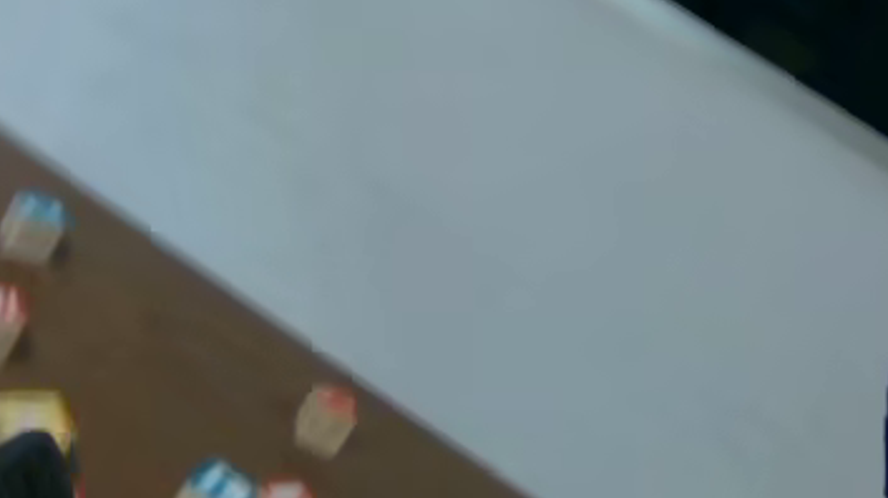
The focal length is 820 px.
Input: How far left or right should I steer the arm to line up with the pale yellow-faced cube near 28,411? Answer in a sentence.
Output: Centering the tool tip on the pale yellow-faced cube near 28,411 calls for a sideways translation of 207mm left.
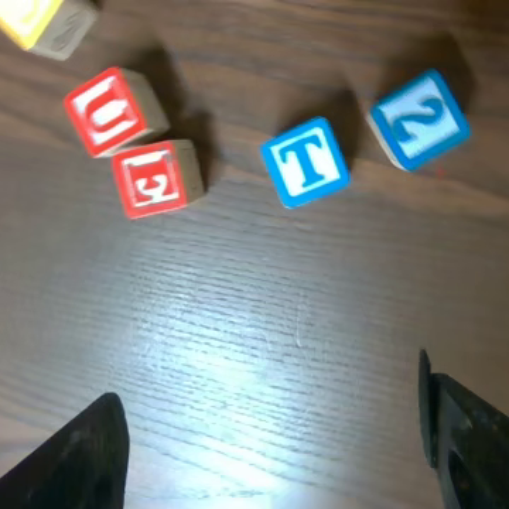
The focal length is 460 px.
Input: How far left or right should I steer the arm to line up with the pale yellow-faced cube near 47,26? Answer in a sentence.
Output: Centering the tool tip on the pale yellow-faced cube near 47,26 calls for a sideways translation of 96mm left.
